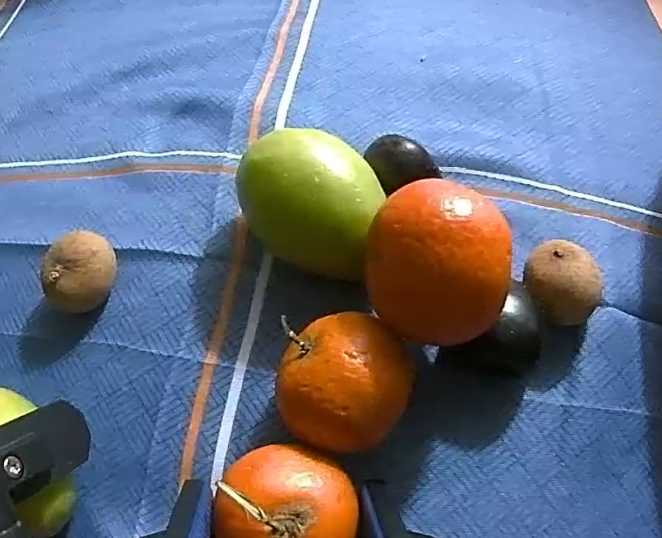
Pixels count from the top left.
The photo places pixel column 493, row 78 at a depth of 7.6 inches.
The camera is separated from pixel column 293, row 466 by 4.2 inches.
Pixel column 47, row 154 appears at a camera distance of 7.5 inches.
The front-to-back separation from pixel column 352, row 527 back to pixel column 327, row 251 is 1.3 inches.
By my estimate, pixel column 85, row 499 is 5.0 inches from the camera.
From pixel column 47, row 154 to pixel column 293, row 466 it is 6.8 inches.
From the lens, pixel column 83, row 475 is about 5.2 inches away.
